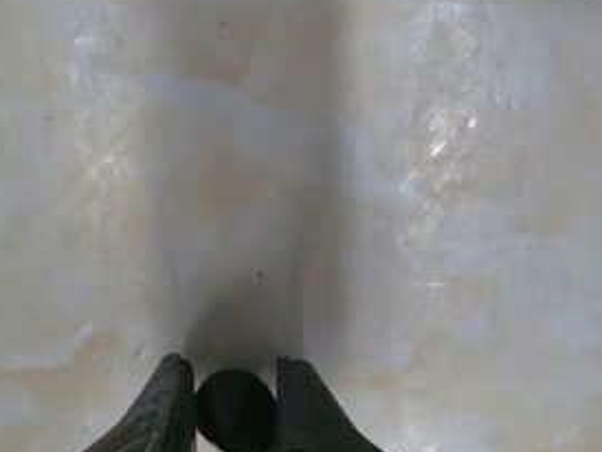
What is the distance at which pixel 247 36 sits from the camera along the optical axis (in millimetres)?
125

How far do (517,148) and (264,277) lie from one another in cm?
4.6

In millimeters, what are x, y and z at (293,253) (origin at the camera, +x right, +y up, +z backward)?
(-1, -5, -142)

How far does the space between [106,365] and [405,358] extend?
0.174ft

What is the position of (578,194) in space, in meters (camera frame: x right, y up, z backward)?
(0.044, 0.005, -0.139)

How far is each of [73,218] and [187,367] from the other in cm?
3.0

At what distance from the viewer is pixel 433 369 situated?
154 mm

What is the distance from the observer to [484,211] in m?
0.140

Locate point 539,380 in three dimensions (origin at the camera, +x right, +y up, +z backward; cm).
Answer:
(4.3, -2.8, -15.6)

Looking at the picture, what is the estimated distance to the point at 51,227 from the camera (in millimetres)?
138

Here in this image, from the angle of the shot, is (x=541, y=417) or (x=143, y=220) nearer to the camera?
(x=143, y=220)

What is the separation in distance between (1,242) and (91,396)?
3.4 cm

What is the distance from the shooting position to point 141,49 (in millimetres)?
126

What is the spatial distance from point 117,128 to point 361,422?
0.231 feet

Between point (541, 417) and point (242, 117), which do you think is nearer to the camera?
point (242, 117)

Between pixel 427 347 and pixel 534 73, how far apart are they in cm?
5.1

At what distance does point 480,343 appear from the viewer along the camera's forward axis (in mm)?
152

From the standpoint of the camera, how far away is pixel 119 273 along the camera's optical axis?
14.3 cm

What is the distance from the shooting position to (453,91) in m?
0.131

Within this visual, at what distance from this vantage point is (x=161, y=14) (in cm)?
12.4
